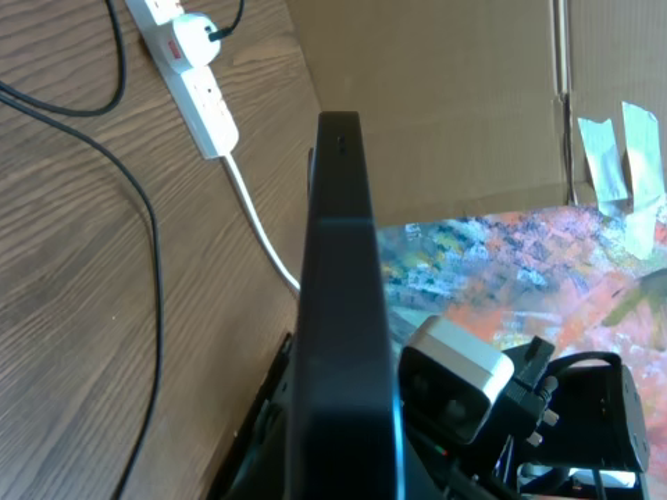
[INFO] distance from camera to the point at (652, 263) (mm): 904
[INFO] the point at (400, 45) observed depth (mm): 799
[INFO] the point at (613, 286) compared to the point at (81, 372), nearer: point at (81, 372)
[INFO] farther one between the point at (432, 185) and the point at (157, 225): point at (432, 185)
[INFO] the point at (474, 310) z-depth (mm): 1099
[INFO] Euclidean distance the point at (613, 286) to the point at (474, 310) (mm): 305
